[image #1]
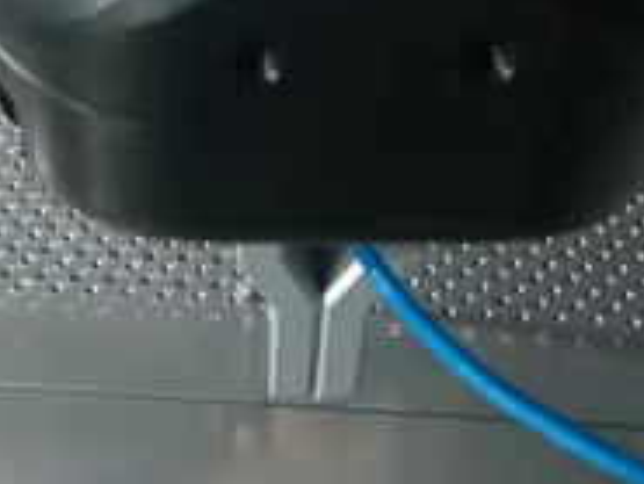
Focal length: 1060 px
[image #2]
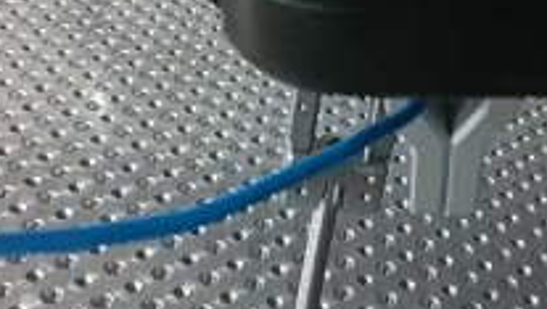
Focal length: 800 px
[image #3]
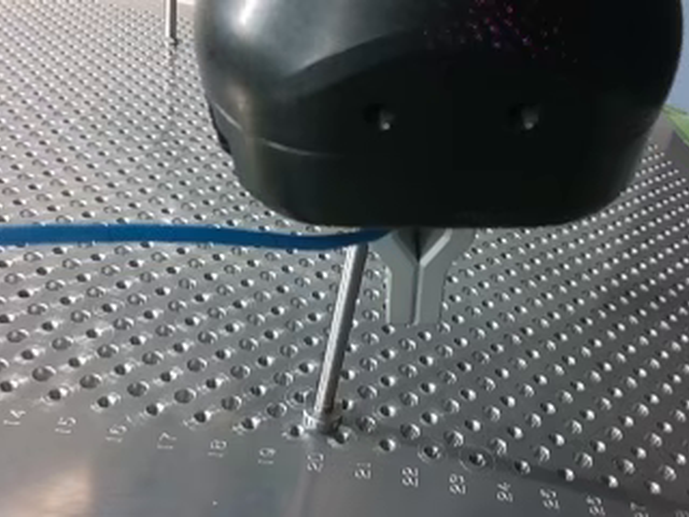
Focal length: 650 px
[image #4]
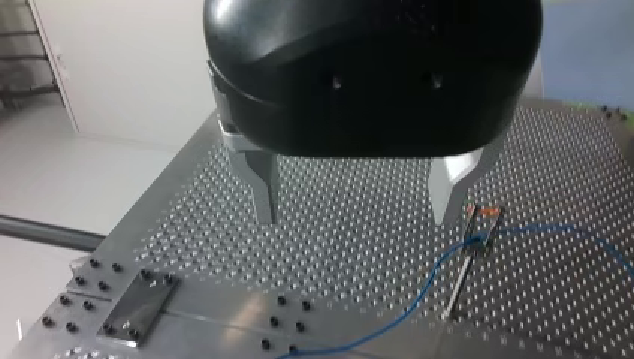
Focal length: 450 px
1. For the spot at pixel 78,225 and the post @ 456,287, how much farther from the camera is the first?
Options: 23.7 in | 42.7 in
42.7 in
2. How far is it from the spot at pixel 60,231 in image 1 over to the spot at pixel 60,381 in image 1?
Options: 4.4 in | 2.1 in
4.4 in
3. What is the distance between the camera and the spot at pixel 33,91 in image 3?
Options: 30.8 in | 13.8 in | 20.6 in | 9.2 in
20.6 in
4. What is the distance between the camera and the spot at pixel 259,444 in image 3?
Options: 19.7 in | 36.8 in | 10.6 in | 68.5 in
10.6 in
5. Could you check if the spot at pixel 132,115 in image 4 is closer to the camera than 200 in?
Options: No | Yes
Yes
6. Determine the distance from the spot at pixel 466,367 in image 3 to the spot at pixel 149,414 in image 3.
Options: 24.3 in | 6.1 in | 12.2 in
6.1 in
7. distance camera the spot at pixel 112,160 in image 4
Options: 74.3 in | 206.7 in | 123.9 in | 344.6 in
74.3 in
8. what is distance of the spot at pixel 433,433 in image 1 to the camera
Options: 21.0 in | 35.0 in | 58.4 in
21.0 in
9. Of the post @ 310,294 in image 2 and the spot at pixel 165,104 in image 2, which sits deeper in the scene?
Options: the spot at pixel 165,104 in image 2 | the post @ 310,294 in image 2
the spot at pixel 165,104 in image 2
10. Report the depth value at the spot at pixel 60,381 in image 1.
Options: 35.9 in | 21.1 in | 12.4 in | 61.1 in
21.1 in
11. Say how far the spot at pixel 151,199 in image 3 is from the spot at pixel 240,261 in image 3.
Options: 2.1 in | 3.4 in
3.4 in
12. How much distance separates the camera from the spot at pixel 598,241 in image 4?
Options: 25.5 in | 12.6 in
25.5 in
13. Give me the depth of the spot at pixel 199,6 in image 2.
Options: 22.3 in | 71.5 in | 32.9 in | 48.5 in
22.3 in
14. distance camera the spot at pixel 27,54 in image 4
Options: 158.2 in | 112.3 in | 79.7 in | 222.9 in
79.7 in
